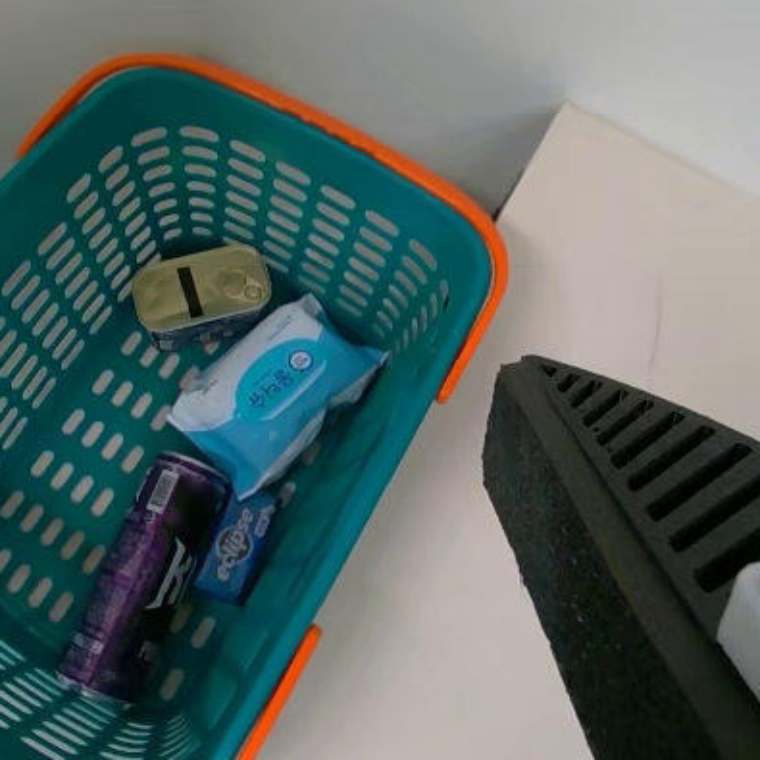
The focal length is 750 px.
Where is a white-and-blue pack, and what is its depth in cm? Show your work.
Position in the image: (254, 410)
Edges: (233, 347), (318, 433)
Apparent span = √((318 - 233)² + (433 - 347)²) = 121 px
True span ≈ 8.7 cm
Distance = focal length × true span / apparent span = 750 × 8.7 / 121 = 53.9 cm
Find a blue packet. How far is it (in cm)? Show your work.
Position in the image: (228, 568)
Edges: (215, 598), (261, 492)
Apparent span = √((261 - 215)² + (598 - 492)²) = 116 px
True span ≈ 7.5 cm
Distance = focal length × true span / apparent span = 750 × 7.5 / 116 = 48.5 cm
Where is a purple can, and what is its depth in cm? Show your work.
Position in the image: (151, 564)
Edges: (95, 693), (196, 460)
Apparent span = √((196 - 95)² + (693 - 460)²) = 254 px
True span ≈ 14.9 cm
Distance = focal length × true span / apparent span = 750 × 14.9 / 254 = 44.0 cm
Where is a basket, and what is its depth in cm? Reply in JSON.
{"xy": [168, 156], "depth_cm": 51.2}
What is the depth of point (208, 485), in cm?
49.4
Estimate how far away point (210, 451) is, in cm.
52.5
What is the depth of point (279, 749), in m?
0.365
